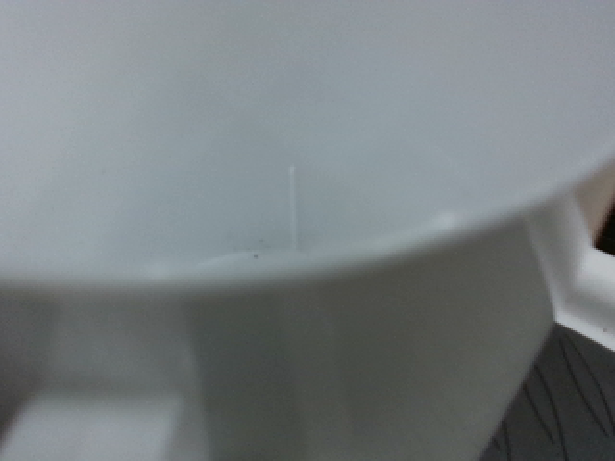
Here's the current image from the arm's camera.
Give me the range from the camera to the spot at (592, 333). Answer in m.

0.122 m.

